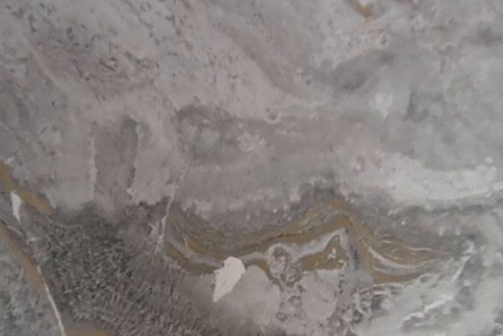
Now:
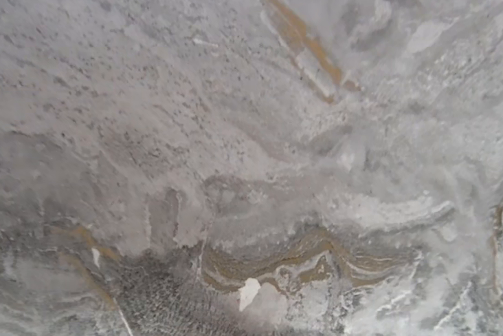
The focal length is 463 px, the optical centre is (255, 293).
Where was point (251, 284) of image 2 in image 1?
[233, 266]
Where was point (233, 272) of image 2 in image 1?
[208, 246]
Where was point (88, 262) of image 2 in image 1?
[4, 212]
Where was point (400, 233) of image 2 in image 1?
[446, 215]
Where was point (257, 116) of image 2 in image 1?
[261, 24]
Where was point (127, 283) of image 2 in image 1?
[58, 247]
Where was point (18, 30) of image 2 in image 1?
out of view
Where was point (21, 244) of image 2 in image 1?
out of view
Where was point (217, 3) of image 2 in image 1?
out of view
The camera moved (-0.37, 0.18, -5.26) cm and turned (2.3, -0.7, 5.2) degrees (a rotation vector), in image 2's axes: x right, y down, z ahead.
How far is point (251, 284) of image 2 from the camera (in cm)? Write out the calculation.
Match in image 1: (233, 266)
Lens distortion: small
With the camera's turn undone = (233, 266) rotated by (-2.3, 0.7, -5.2) degrees = (237, 286)
Parallax in x = 237 - 251 = -14 px
Pixels from centre = 237 - 255 = -18 px
Depth = (focal length × move right - pixels from centre × move ahead) / parallax = (463 × (-0.37) - (-18) × (-5.26)) / (-14) = (-171.31 - 94.68) / (-14) = -265.99 / (-14) = 19.0 cm
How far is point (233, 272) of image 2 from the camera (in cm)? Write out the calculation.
Match in image 1: (208, 246)
Lens distortion: small
With the camera's turn undone = (208, 246) rotated by (-2.3, 0.7, -5.2) degrees = (211, 269)
Parallax in x = 211 - 233 = -22 px
Pixels from centre = 211 - 255 = -44 px
Depth = (focal length × move right - pixels from centre × move ahead) / parallax = (463 × (-0.37) - (-44) × (-5.26)) / (-22) = (-171.31 - 231.44) / (-22) = -402.75 / (-22) = 18.3 cm
